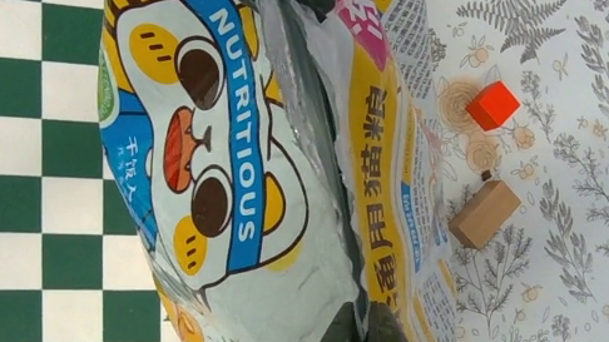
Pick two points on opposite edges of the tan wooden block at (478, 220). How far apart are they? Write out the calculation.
Physical size ≈ 5.5 cm
Edge pixels: (460, 241), (509, 187)
Size in pixels = √((509 − 460)² + (241 − 187)²) = 73 px
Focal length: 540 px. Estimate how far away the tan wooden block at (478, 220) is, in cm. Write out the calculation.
Distance from the camera = focal length × physical size / size in pixels = 540 × 5.5 / 73 = 40.7 cm
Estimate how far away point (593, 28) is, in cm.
44.4
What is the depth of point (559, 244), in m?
0.45
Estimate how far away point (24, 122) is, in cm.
34.6
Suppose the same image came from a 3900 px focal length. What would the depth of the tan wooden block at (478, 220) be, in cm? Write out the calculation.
Distance from the camera = focal length × physical size / size in pixels = 3900 × 5.5 / 73 = 293.8 cm
